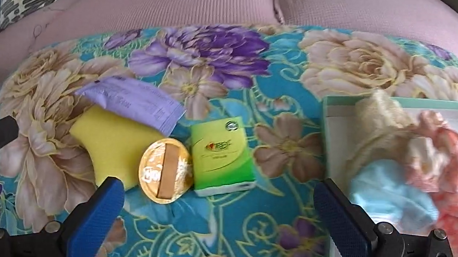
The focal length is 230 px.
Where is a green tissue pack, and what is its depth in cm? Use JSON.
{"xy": [222, 157], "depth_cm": 17.9}
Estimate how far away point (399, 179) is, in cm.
11.1
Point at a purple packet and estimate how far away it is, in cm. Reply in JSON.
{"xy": [137, 100], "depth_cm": 19.9}
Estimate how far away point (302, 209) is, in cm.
16.3
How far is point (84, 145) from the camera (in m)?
0.188
